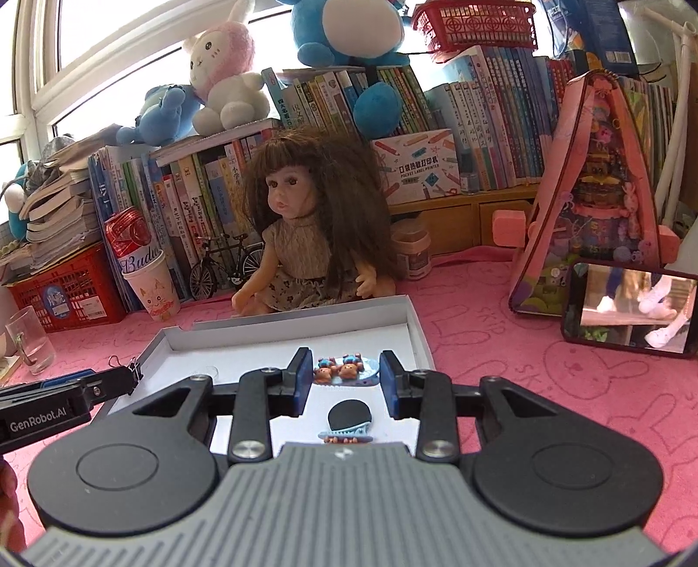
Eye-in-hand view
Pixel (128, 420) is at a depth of 57 mm.
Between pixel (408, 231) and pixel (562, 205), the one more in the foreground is pixel (562, 205).
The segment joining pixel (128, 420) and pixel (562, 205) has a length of 326 mm.
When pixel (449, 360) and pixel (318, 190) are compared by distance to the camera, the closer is pixel (449, 360).
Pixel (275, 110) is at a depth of 472 mm.
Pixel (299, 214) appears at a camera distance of 375 mm.
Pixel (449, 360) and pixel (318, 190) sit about 229 mm from each other.
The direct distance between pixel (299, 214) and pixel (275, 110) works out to 228 mm.
